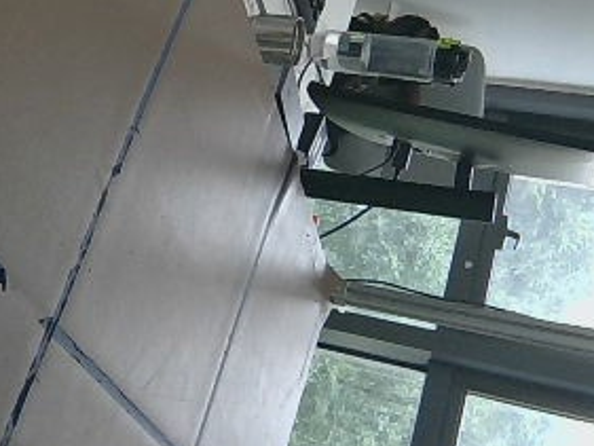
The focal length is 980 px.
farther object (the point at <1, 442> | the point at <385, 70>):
the point at <385, 70>
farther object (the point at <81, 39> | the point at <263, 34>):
the point at <263, 34>
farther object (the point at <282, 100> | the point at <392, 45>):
the point at <392, 45>
